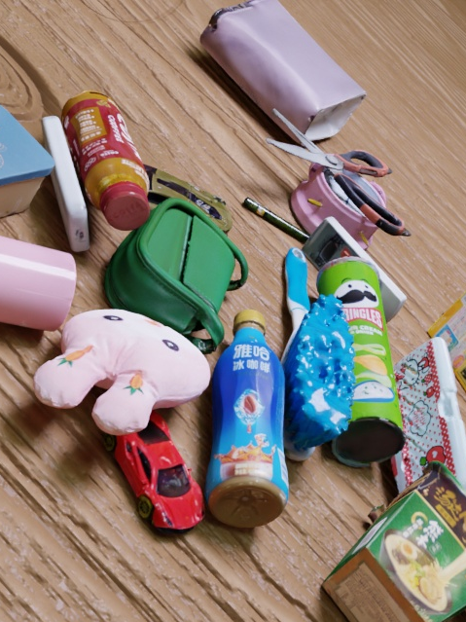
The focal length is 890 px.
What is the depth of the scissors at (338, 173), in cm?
108.3
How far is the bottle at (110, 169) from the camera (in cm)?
82.8
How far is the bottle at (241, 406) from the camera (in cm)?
76.3
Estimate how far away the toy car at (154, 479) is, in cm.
68.2
